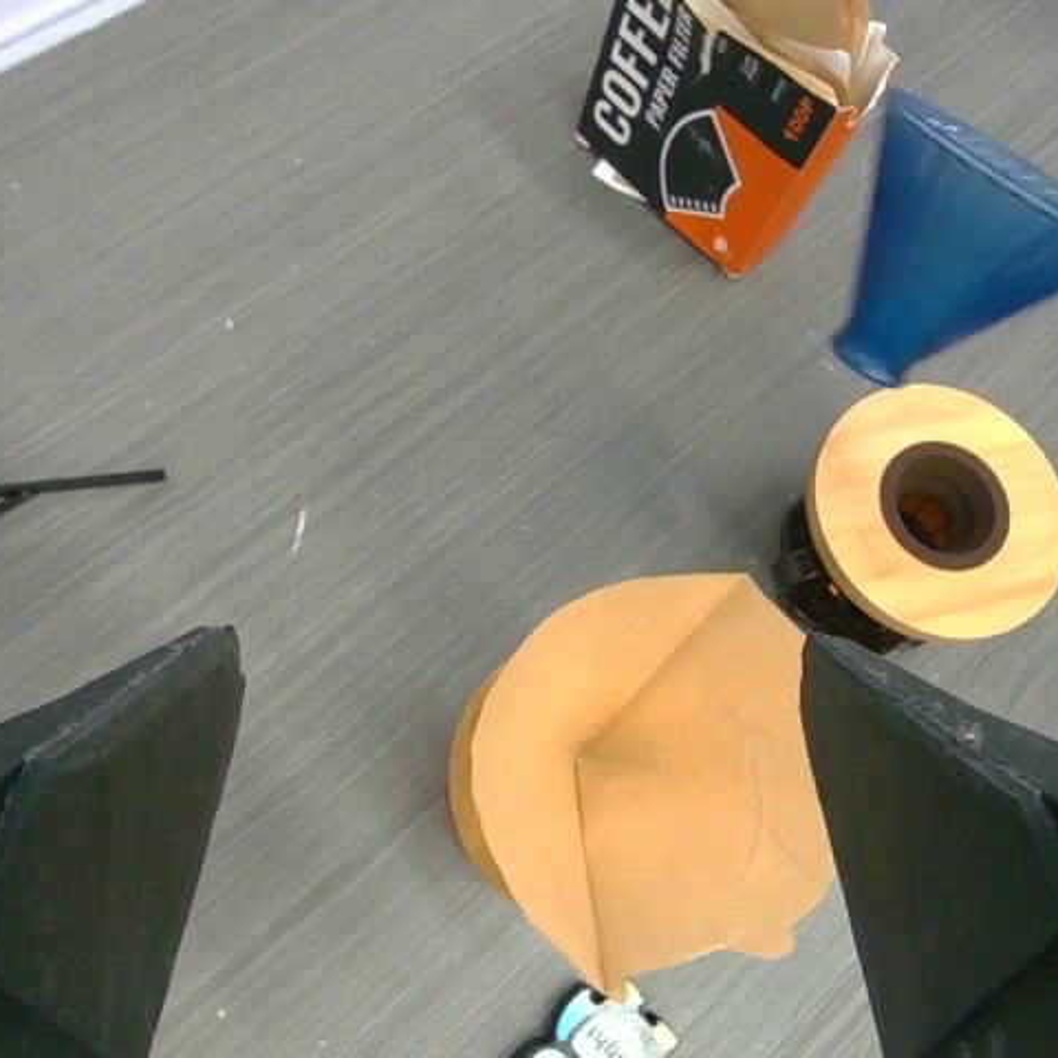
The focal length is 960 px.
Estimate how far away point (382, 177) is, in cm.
55.2
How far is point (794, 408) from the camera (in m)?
0.538
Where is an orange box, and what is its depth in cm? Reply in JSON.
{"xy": [724, 111], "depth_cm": 47.8}
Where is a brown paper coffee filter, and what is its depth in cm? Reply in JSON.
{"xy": [640, 821], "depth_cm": 29.5}
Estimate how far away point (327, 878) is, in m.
0.432
